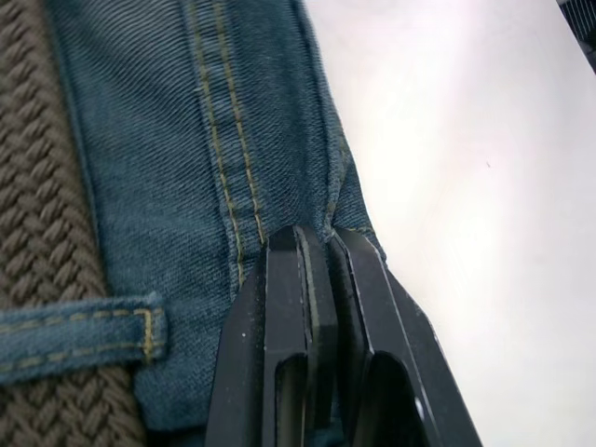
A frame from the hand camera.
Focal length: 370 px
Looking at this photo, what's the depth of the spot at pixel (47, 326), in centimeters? 7.2 centimeters
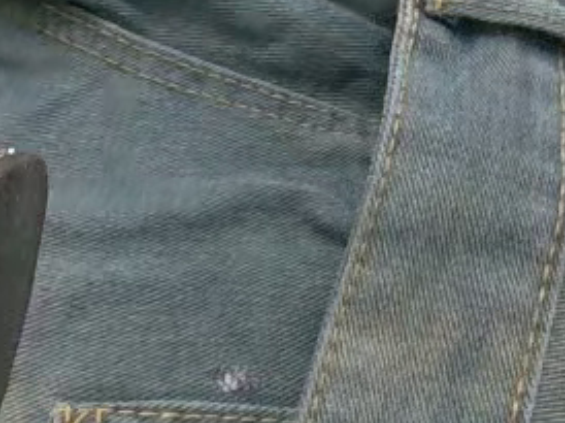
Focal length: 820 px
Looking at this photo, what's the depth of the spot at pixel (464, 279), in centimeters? 16.1 centimeters
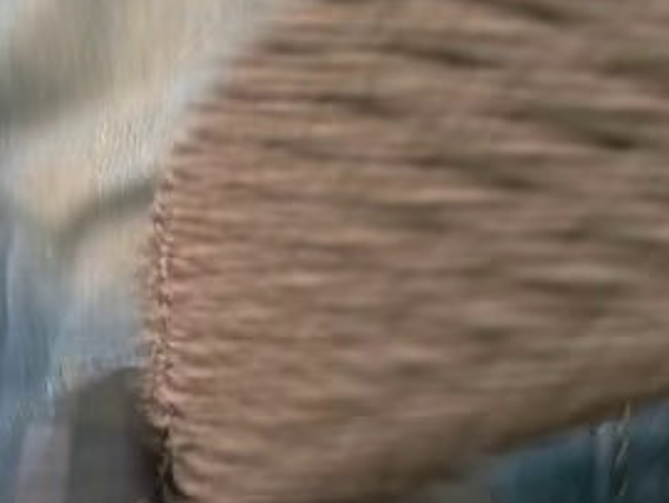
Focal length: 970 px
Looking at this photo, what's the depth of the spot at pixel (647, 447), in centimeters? 11.2 centimeters
